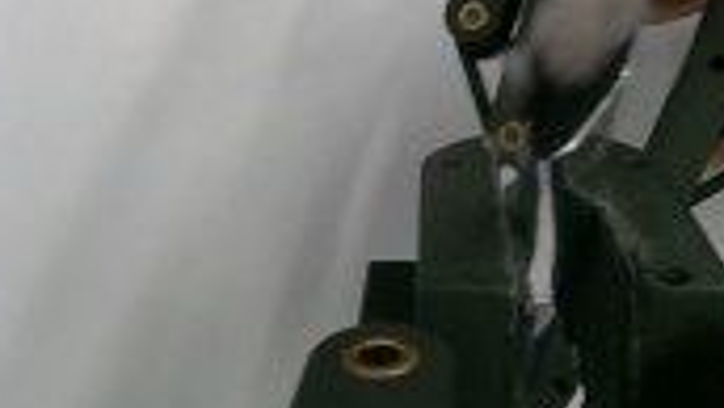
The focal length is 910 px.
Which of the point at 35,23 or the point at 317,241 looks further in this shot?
the point at 35,23

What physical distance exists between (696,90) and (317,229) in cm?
13.1

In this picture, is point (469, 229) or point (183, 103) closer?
point (469, 229)

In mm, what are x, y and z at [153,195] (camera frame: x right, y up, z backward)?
(-60, 3, -273)

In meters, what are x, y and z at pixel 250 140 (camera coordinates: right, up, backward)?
(-0.033, 0.020, -0.286)

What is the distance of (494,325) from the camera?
0.08 m

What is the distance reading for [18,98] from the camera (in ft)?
0.94

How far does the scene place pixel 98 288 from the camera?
0.26 metres

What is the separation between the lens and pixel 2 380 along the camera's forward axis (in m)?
0.24

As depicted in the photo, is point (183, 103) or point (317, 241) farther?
point (183, 103)

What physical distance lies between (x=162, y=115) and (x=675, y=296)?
23.2cm

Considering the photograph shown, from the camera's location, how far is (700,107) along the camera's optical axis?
169mm

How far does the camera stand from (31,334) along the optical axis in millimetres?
248

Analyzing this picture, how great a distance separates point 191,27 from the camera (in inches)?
12.13

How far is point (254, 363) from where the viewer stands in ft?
0.81

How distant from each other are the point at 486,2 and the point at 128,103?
15.1cm

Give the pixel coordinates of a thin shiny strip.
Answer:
(528, 145)

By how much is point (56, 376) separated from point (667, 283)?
19.7cm
